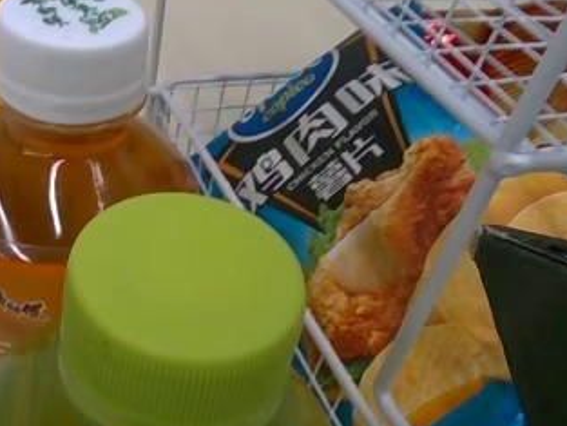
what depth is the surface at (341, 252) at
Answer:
23.4cm
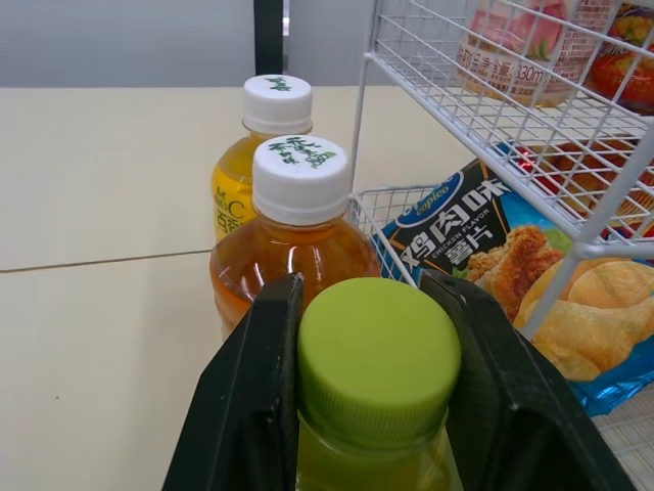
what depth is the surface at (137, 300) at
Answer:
27.9cm
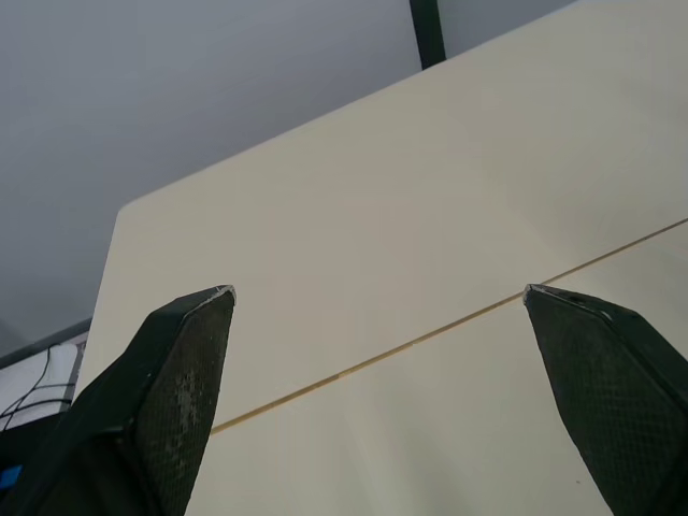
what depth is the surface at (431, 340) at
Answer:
29.2cm
